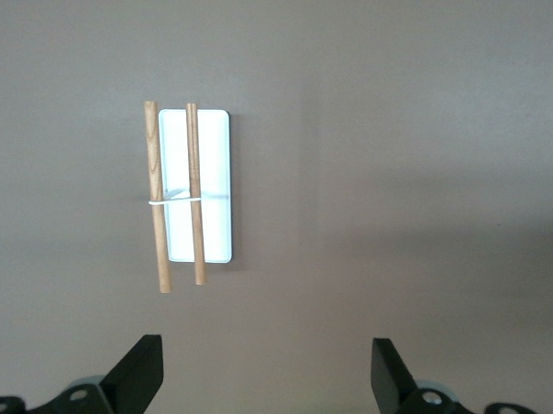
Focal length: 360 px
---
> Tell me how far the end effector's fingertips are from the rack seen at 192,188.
332 mm in a straight line.
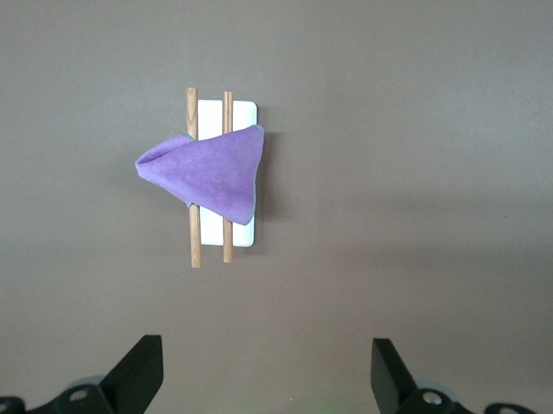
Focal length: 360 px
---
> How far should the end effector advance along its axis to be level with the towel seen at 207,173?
Still 304 mm.
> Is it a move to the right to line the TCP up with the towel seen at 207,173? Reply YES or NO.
NO
